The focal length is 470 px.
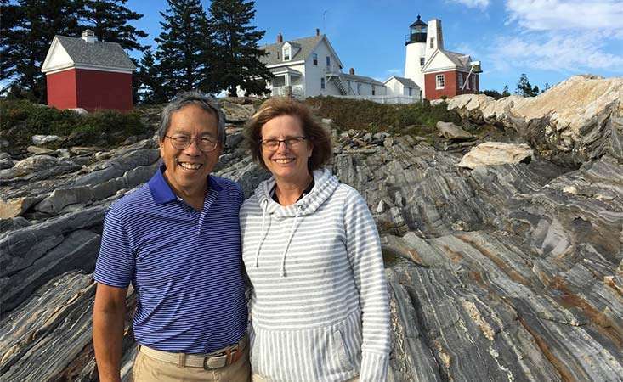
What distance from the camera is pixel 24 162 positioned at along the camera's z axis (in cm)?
1858

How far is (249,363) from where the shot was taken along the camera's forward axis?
3.36 m

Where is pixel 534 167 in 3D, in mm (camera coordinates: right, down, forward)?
(8826, -926, 18672)

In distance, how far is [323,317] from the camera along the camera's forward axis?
9.61ft

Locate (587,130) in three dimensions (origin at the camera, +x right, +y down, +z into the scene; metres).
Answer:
(9.64, -2.12, 16.44)

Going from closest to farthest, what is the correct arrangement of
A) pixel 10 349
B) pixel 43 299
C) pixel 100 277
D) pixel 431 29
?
pixel 100 277
pixel 10 349
pixel 43 299
pixel 431 29

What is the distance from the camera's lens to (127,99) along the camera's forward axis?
107ft

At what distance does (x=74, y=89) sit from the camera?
99.8ft

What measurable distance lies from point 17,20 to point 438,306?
3972 cm

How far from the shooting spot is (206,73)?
41.5m

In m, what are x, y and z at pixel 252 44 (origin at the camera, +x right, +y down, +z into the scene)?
(-5.19, -12.98, 41.72)

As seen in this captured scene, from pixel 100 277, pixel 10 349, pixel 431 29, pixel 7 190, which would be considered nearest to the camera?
pixel 100 277

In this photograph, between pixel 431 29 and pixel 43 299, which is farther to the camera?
pixel 431 29

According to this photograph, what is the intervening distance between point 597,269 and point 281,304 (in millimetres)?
8872

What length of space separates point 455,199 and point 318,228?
1531cm

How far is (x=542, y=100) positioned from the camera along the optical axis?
23.4 meters

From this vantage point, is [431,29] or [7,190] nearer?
[7,190]

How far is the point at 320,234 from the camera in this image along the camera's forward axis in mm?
2951

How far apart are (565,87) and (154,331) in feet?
76.3

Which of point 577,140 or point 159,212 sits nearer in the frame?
point 159,212

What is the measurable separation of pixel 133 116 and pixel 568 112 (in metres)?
22.6

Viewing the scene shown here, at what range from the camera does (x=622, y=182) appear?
12594 millimetres

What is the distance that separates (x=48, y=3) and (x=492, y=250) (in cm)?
3793
